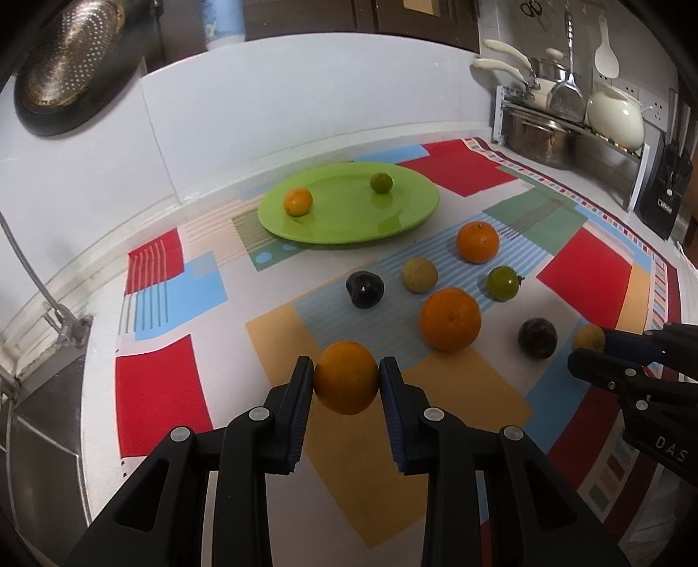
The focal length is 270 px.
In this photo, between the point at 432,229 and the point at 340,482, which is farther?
the point at 432,229

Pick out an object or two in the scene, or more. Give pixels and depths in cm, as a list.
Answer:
- lime (381, 182): 31.7 cm
- little orange fruit (298, 202): 28.9 cm

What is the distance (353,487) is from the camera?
0.383 feet

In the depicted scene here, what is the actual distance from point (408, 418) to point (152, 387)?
0.634ft

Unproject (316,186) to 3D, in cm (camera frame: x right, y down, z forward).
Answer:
(-4.2, -15.6, 35.5)

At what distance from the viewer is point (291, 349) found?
185mm

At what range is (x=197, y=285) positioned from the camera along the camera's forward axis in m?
0.25

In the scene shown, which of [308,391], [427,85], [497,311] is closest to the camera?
[308,391]

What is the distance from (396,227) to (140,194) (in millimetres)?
343

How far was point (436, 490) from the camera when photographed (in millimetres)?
49

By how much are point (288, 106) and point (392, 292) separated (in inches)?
12.33

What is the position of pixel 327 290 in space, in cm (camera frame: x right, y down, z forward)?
(-1.5, -0.5, 22.2)

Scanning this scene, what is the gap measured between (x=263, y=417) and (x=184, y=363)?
0.488 feet

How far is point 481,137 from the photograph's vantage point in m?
0.52

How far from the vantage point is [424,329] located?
161 millimetres

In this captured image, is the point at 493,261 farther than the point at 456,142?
No

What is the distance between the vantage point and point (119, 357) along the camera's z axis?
172 millimetres

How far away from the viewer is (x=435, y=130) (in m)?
0.45
